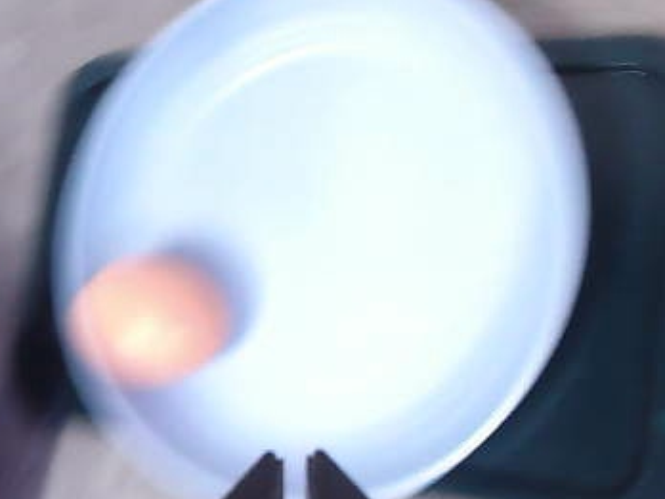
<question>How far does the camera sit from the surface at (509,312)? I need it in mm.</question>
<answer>281 millimeters from the camera.</answer>
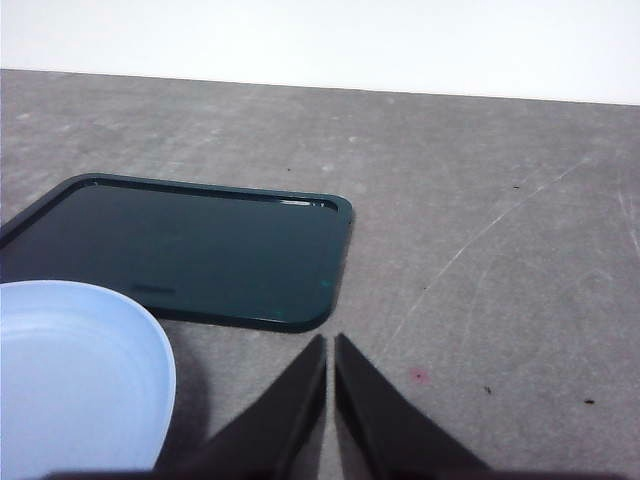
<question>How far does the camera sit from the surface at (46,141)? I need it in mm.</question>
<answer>509 millimeters from the camera.</answer>
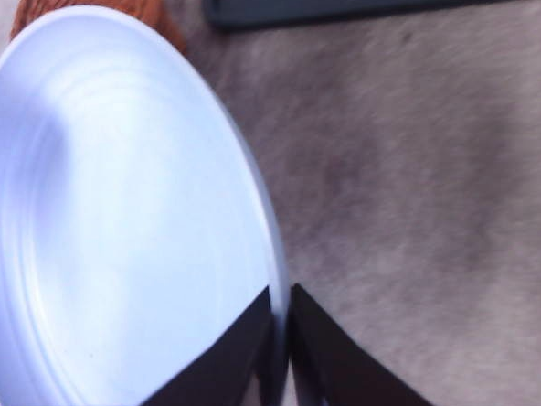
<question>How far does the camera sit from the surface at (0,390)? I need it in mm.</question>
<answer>193 millimeters from the camera.</answer>
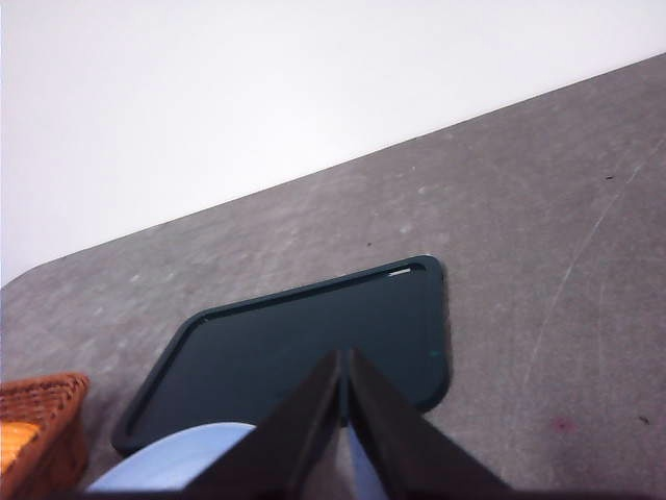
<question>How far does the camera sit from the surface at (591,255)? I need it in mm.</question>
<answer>340 millimeters from the camera.</answer>
